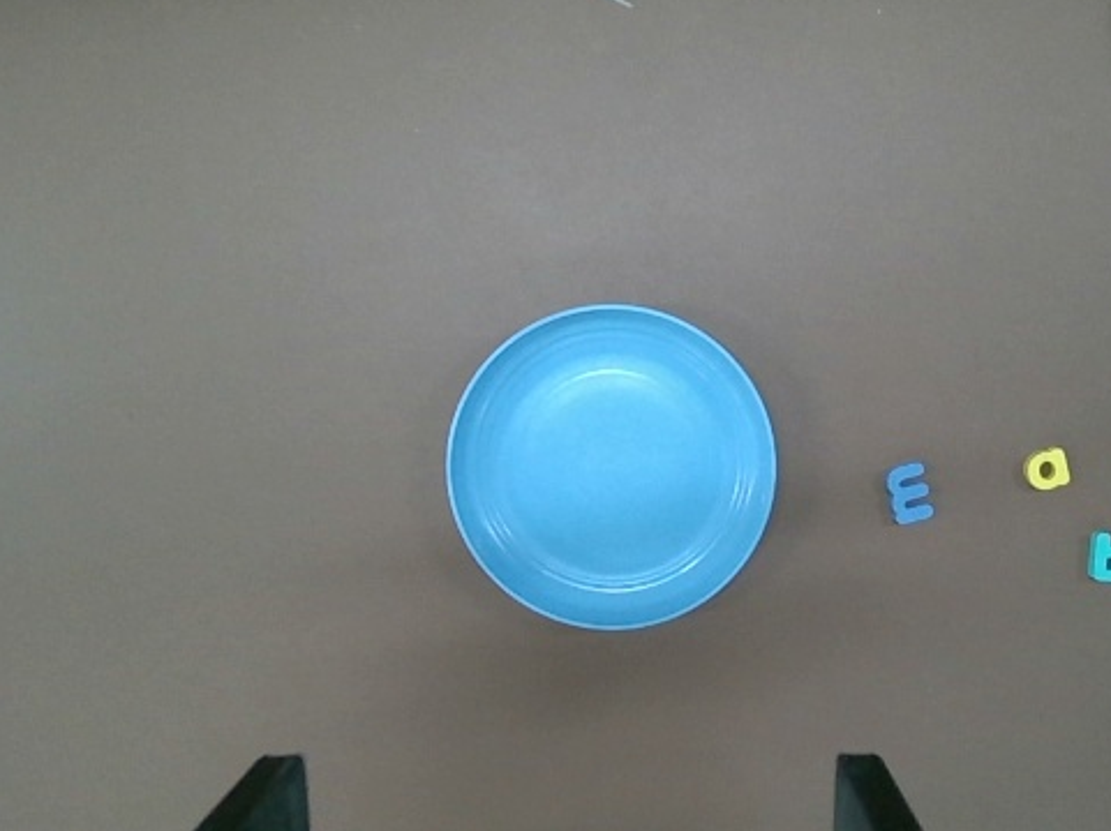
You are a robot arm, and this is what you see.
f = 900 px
Q: 0.5 metres: is the blue plate wider than that? Answer yes or no.
A: no
